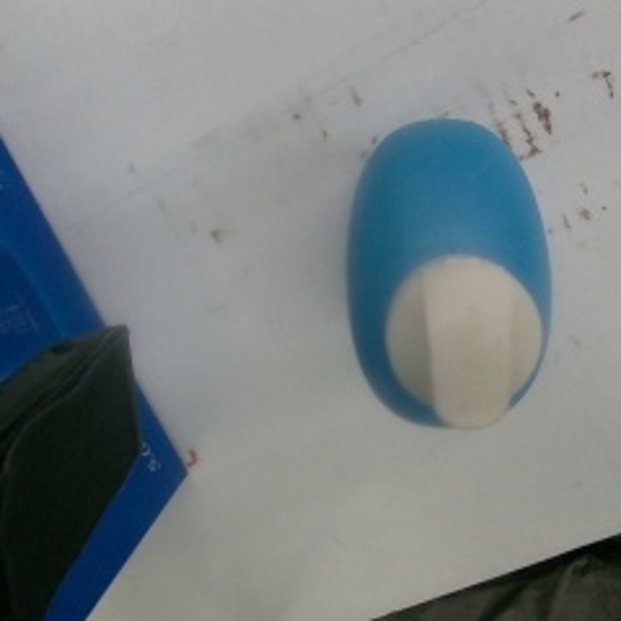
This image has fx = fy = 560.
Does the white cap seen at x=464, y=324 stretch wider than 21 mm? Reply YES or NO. YES
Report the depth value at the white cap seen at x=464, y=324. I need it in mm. 111
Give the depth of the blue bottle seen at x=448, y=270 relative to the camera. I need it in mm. 117
